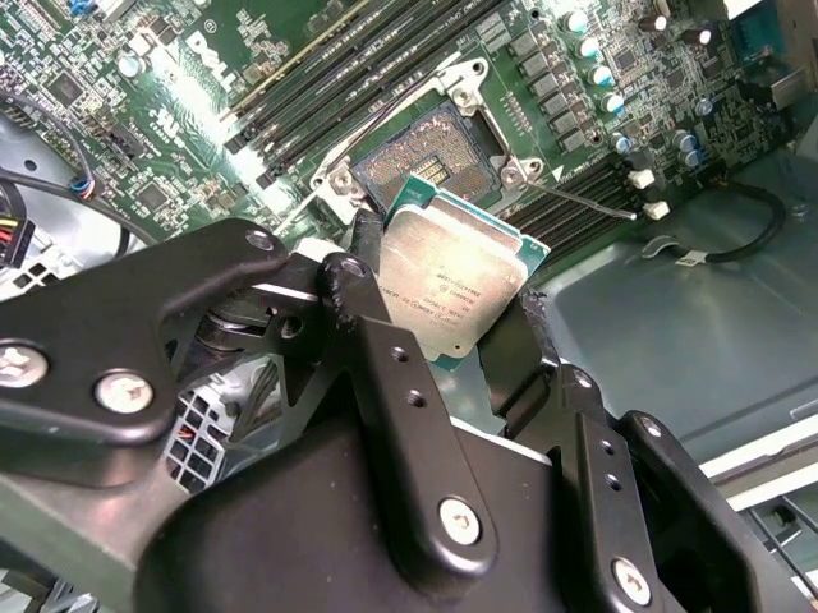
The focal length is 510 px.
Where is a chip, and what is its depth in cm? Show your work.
Pixel: (450, 273)
Endpoints: (382, 243), (503, 311)
Apparent size = sqrt((503 - 382)^2 + (311 - 243)^2) = 139 px
Actual size ≈ 4.0 cm
Distance = focal length * actual size / apparent size = 510 * 4.0 / 139 = 14.7 cm
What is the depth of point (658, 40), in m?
0.227
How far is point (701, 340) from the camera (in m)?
0.206
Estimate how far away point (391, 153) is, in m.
0.248
